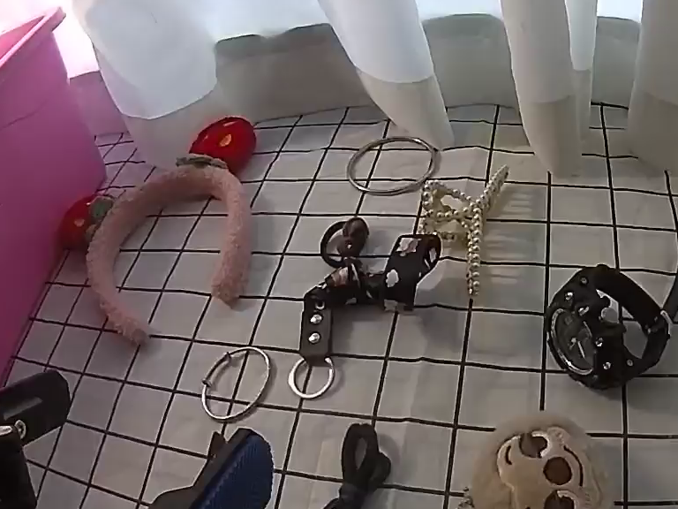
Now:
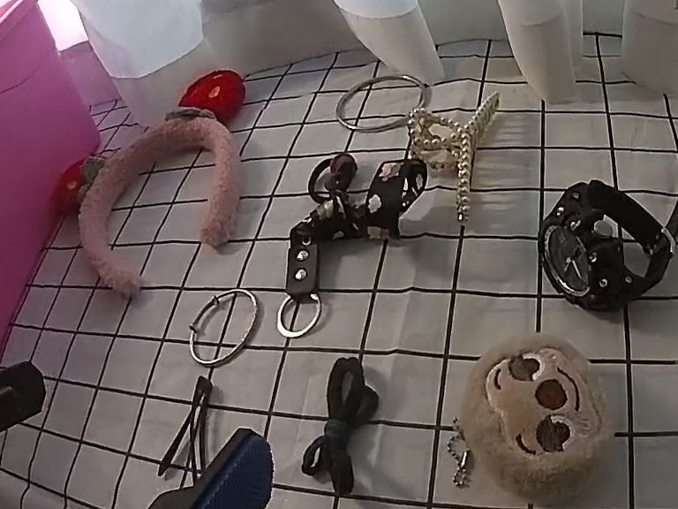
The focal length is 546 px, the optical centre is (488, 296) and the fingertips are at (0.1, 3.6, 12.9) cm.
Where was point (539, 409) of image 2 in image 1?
[547, 484]
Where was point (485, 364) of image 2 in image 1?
[497, 440]
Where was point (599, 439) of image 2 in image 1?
out of view
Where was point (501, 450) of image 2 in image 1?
out of view
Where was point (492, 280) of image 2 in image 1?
[499, 353]
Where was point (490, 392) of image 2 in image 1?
[501, 467]
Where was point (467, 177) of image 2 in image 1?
[477, 252]
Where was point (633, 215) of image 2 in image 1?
[634, 297]
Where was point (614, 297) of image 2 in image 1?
[615, 377]
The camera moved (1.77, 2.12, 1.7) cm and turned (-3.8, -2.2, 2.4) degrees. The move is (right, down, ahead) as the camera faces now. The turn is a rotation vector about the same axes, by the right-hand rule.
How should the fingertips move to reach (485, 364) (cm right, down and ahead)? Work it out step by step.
Match in image 1: (497, 440)
Lens distortion: small
With the camera's turn undone = (497, 440) rotated by (3.8, 2.2, -2.4) degrees = (523, 401)
Disparity in x = 523 - 485 = 38 px
Pixels from centre = 523 - 488 = 35 px
Depth = (focal length * move right - pixels from centre * move ahead) / disparity = (546 * 1.77 - 35 * 1.7) / 38 = (966.42 - 59.5) / 38 = 906.92 / 38 = 23.9 cm
Right of the camera = (x - centre x) * depth / focal length = (485 - 488) * 23.9 / 546 = -0.1 cm
Down from the camera = (y - centre y) * depth / focal length = (364 - 296) * 23.9 / 546 = 3.0 cm
From the fingertips = (right, down, depth) - fingertips = (-0.1, 3.0, 23.9) - (0.1, 3.6, 12.9) = (-0.2, -0.6, 11.0) cm
Is that point where the fingertips would close? no
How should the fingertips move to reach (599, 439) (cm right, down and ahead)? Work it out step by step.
Match in image 1: out of view, so can't triangulate
Depth by eye: about 21.8 cm
Right of the camera: about 4.6 cm
Down from the camera: about 5.9 cm
From the fingertips = (right, down, depth) - fingertips = (4.6, 5.9, 21.8) - (0.1, 3.6, 12.9) = (4.5, 2.3, 8.9) cm
Is that point where the fingertips would close? no
